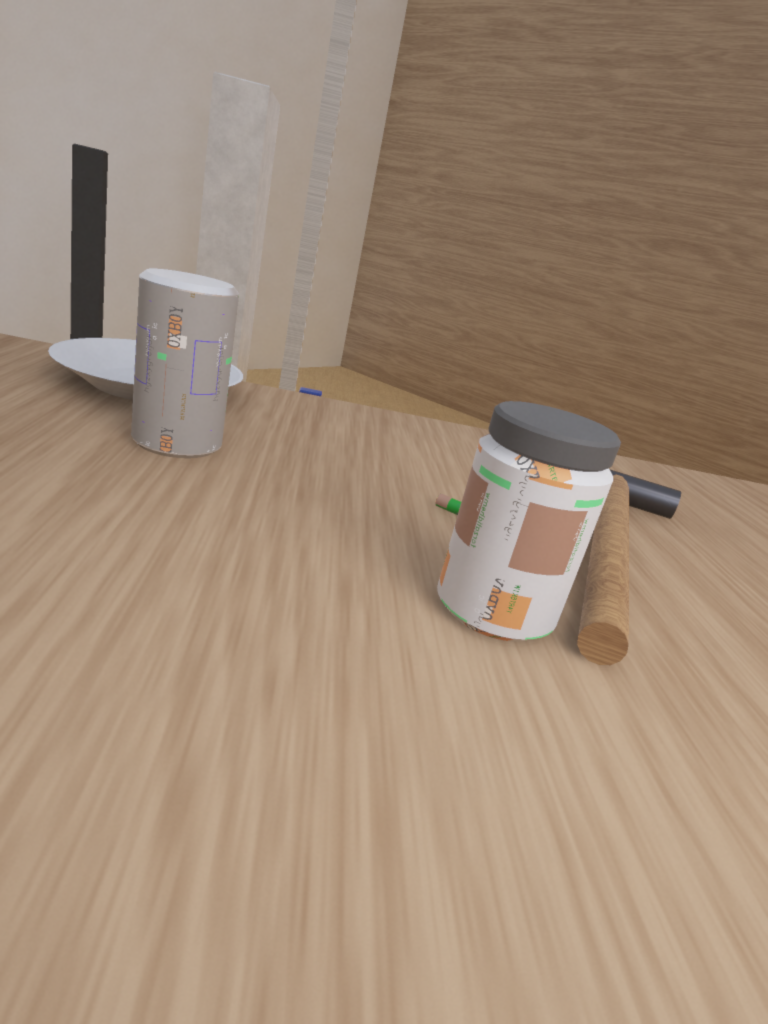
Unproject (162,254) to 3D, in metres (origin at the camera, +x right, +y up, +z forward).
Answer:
(-1.020, 1.186, 2.863)

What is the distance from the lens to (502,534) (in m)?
0.300

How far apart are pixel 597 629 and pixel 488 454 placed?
0.106 m

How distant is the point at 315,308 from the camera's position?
12.413 ft

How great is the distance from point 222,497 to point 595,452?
0.239m

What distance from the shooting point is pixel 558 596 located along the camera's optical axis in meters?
0.316

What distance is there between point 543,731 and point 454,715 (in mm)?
40

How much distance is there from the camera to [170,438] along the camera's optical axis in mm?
442

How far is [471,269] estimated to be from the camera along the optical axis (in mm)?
3490

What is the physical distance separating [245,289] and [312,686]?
2.261m

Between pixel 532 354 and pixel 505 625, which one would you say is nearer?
pixel 505 625

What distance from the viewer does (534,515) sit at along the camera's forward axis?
0.954 ft

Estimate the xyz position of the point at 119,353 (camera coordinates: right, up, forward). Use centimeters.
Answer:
(-26.7, 16.0, 62.8)

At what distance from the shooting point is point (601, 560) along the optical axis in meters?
0.389

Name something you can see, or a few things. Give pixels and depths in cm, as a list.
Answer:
- jar [526,519]: 29.3 cm
- can [182,362]: 42.1 cm

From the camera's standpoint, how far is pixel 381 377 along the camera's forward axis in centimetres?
400.7

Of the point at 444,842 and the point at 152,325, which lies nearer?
the point at 444,842
